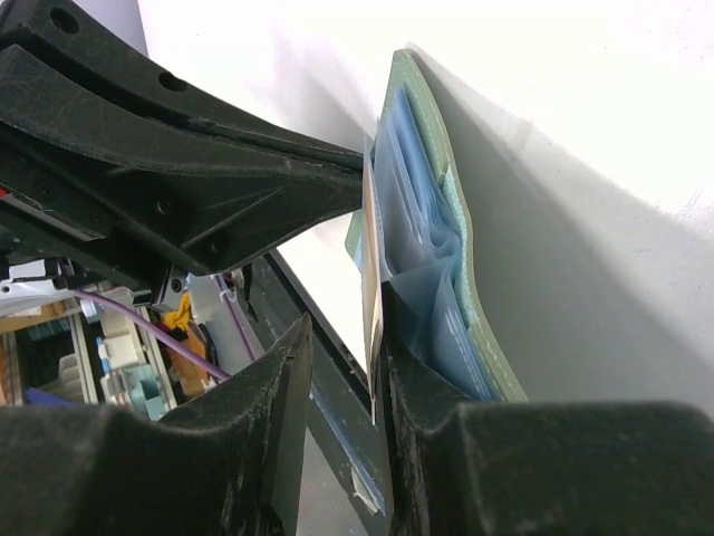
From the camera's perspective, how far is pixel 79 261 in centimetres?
15.7

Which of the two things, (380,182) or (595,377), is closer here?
(595,377)

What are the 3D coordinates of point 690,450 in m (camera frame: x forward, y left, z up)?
(0.031, -0.024, -0.013)

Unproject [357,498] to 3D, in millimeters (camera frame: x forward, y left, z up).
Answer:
(330, 2, -173)

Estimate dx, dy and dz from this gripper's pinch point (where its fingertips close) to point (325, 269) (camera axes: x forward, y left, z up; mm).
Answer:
(110, 14, 20)

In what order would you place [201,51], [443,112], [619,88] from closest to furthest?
1. [619,88]
2. [443,112]
3. [201,51]

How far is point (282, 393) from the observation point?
0.299ft

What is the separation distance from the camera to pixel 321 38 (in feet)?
0.61

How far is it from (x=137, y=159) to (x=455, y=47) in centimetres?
10.0

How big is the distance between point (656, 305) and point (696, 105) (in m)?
0.04

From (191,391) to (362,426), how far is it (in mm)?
2237

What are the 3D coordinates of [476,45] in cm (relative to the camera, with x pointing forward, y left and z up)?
(12.0, -3.2, 6.2)

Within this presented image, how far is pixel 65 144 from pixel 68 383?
271.3 centimetres

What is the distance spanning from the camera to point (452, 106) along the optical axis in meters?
0.13

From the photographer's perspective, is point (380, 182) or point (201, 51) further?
point (201, 51)

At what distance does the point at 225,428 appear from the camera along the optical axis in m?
0.06

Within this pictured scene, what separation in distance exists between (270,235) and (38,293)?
0.999 feet

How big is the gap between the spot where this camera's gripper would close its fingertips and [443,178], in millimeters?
60

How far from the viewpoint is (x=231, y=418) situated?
2.73 inches

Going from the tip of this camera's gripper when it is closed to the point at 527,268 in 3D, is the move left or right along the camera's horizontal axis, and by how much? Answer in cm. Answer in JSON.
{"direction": "right", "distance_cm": 5.5}

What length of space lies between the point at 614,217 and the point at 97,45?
0.510 ft

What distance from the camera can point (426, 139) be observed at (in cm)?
13.0

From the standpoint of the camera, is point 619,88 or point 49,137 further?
point 49,137

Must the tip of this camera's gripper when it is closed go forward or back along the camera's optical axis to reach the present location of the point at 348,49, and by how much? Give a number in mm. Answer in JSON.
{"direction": "forward", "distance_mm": 24}

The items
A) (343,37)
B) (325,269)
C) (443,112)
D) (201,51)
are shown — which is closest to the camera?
(443,112)

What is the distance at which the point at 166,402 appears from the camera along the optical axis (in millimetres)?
2156

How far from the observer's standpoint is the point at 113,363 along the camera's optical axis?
230.9 cm
